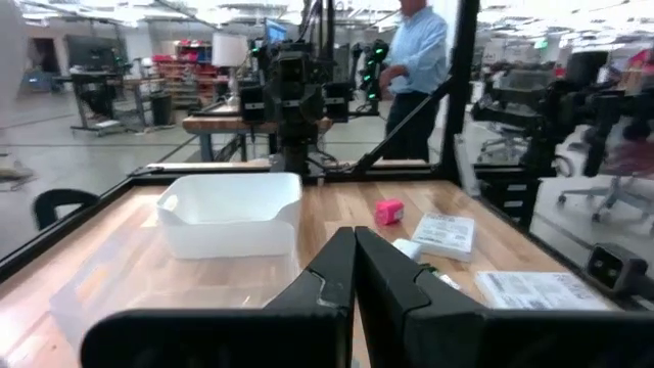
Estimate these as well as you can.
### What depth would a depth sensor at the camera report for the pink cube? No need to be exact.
569 millimeters.

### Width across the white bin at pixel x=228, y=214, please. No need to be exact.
187 millimeters.

